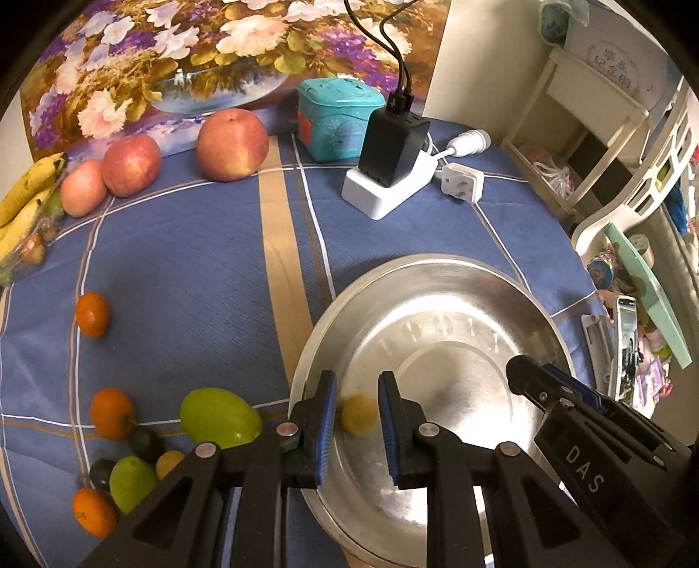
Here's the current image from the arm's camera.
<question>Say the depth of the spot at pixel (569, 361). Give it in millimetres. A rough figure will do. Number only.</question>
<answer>177</answer>
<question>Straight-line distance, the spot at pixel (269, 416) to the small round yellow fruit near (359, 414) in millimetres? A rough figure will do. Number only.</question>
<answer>57</answer>
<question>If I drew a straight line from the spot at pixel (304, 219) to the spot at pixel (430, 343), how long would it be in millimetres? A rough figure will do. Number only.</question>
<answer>147</answer>
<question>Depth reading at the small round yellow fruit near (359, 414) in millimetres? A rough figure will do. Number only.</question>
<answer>151</answer>
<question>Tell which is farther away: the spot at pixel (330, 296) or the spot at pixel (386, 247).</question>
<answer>spot at pixel (386, 247)</answer>
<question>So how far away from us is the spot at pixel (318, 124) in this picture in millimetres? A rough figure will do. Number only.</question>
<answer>222</answer>
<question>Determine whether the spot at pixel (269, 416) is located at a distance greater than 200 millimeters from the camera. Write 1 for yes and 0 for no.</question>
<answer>0</answer>
